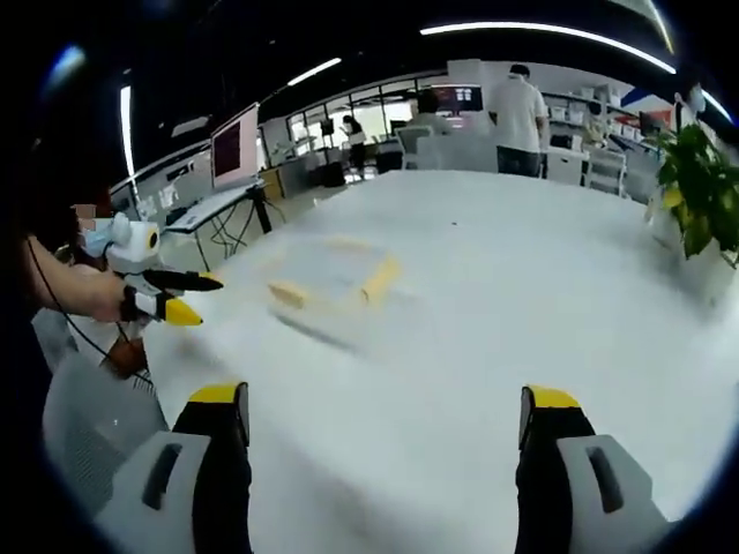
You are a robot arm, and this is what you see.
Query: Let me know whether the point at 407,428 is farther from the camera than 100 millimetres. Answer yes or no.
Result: Yes
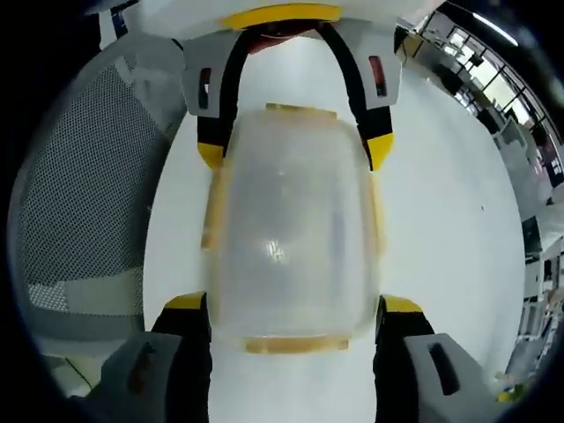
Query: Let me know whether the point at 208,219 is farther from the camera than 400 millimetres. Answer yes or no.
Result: No
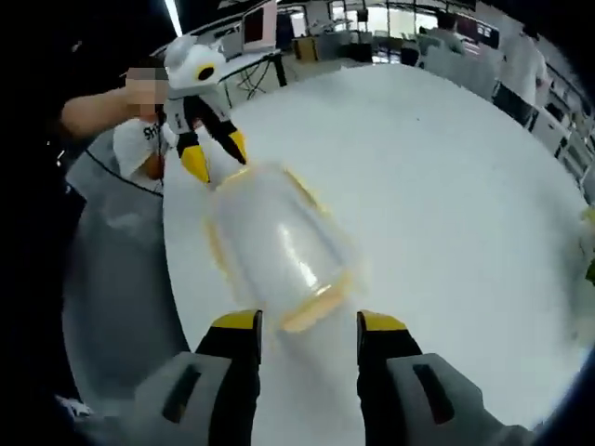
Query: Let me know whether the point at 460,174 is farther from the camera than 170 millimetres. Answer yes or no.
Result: Yes
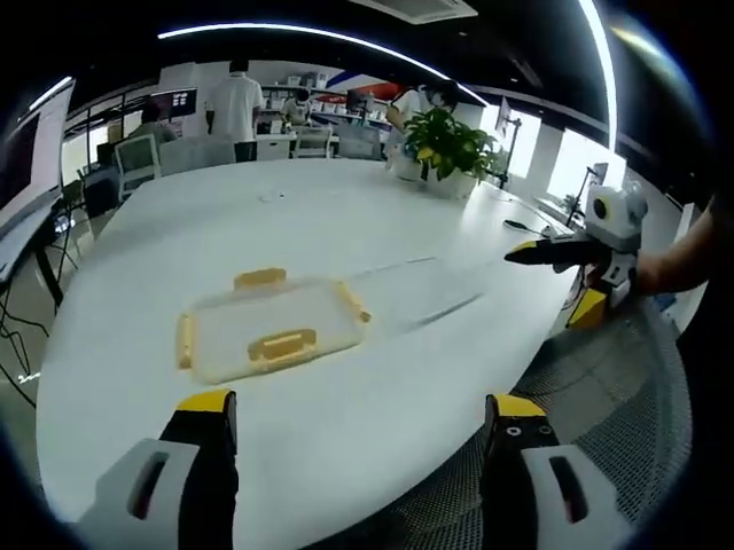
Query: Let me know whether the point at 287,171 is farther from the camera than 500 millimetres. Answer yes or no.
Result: Yes
